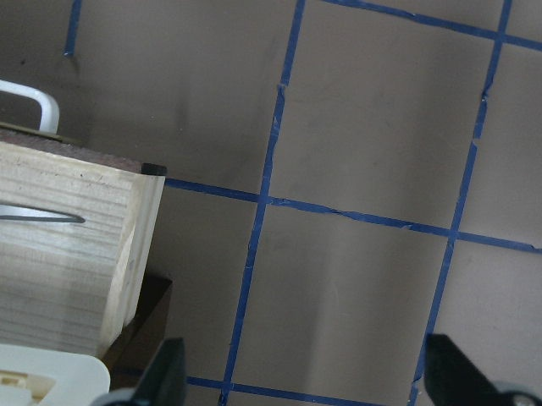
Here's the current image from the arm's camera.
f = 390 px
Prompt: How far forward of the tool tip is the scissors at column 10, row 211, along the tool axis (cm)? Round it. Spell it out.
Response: Eighteen centimetres

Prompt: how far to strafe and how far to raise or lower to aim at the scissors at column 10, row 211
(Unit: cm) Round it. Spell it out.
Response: Twenty-four centimetres to the left, then three centimetres up

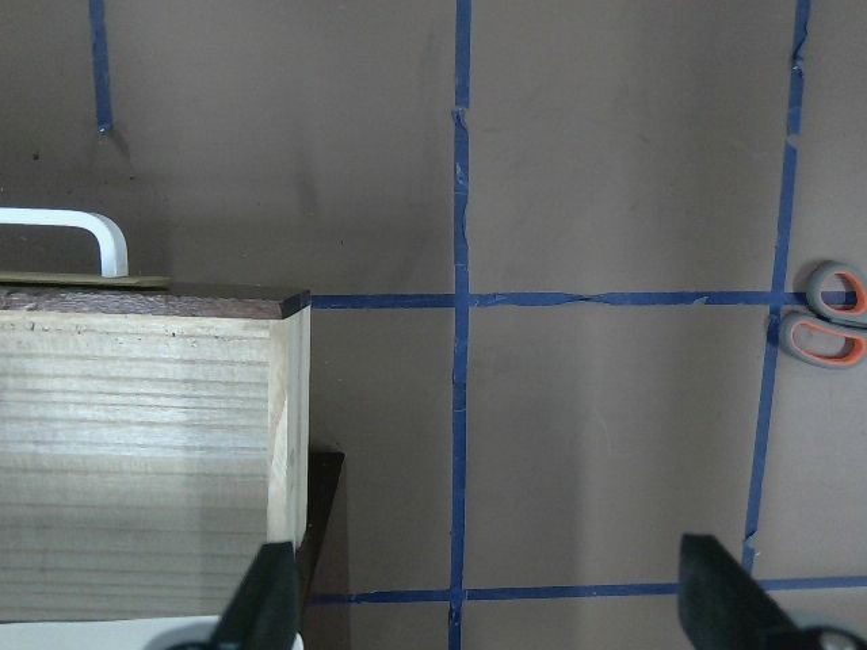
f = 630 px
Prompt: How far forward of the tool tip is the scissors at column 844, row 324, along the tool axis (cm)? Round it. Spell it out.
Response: Thirty-two centimetres

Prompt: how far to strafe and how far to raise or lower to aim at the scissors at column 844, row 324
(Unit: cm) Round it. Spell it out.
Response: Thirty centimetres to the right, then two centimetres up

